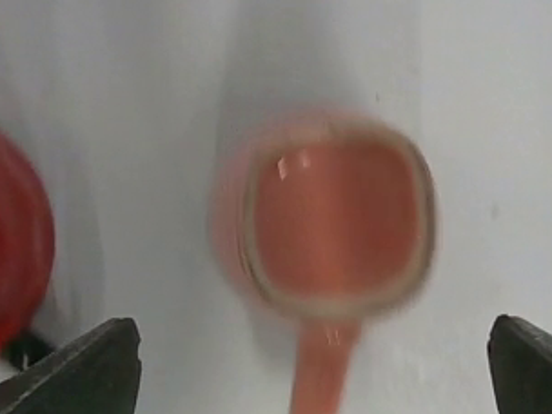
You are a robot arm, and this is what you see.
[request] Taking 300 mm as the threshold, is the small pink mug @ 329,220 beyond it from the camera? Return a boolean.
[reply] false
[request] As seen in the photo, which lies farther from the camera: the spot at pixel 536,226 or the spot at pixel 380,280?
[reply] the spot at pixel 536,226
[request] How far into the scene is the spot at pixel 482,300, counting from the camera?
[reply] approx. 242 mm
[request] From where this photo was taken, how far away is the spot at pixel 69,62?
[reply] approx. 246 mm
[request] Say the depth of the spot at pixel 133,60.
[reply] approx. 246 mm
